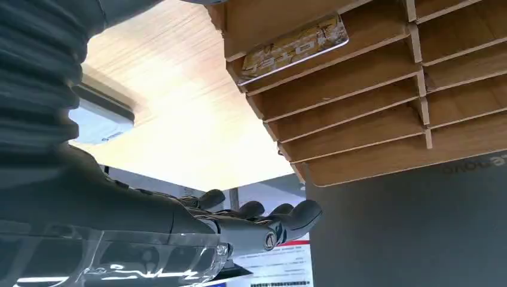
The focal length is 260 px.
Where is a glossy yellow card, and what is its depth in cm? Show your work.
Location: (293, 47)
Edges: (240, 72), (344, 26)
Apparent span = sqrt((344 - 240)^2 + (72 - 26)^2) = 114 px
Real span ≈ 5.2 cm
Depth = focal length * real span / apparent span = 260 * 5.2 / 114 = 11.9 cm
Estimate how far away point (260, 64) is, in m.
0.126
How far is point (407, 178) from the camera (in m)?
0.265
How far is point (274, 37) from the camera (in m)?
0.135
